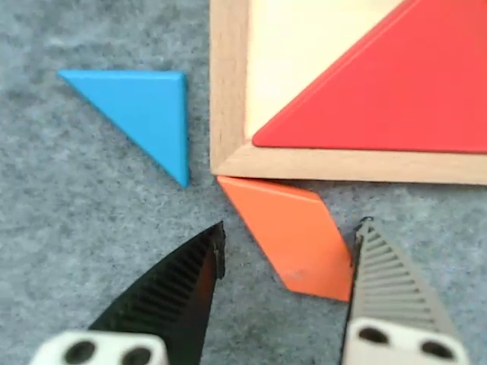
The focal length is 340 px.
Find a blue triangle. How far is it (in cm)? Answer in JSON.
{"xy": [141, 113], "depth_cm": 9.8}
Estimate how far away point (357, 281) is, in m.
0.091
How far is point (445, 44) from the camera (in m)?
0.090
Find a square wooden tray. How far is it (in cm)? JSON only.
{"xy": [227, 90], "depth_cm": 9.6}
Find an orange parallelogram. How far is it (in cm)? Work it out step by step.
Location: (294, 233)
Endpoints: (262, 251), (327, 210)
Size in the image = √((327 − 262)² + (251 − 210)²) = 77 px
Actual size ≈ 2.6 cm
Distance from the camera = focal length × actual size / size in the image = 340 × 2.6 / 77 = 11.5 cm
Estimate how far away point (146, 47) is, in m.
0.100
